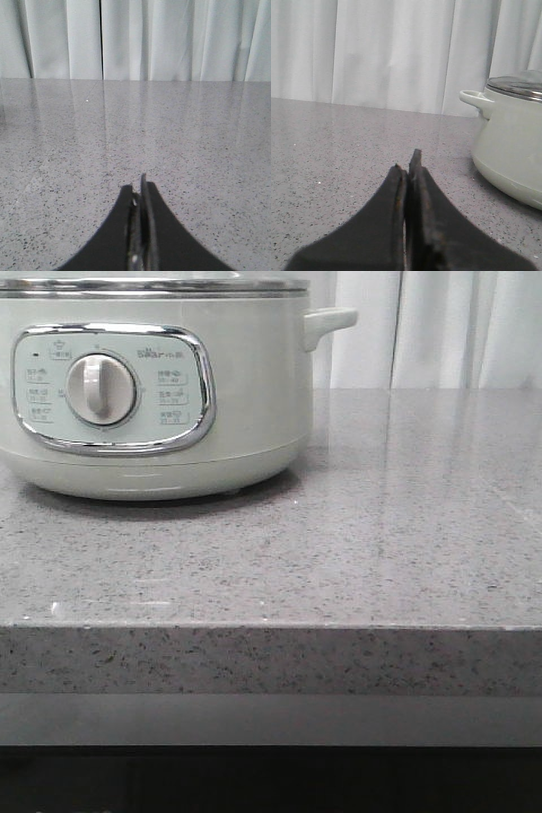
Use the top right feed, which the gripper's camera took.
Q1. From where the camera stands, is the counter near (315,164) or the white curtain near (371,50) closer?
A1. the counter

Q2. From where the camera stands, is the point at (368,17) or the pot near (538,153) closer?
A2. the pot near (538,153)

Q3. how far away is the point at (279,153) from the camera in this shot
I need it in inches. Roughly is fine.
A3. roughly 17 in

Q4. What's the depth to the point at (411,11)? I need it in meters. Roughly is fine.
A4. roughly 0.71 m

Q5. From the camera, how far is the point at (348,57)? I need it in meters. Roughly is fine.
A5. roughly 0.74 m

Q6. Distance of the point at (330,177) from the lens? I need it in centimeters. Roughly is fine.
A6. roughly 37 cm

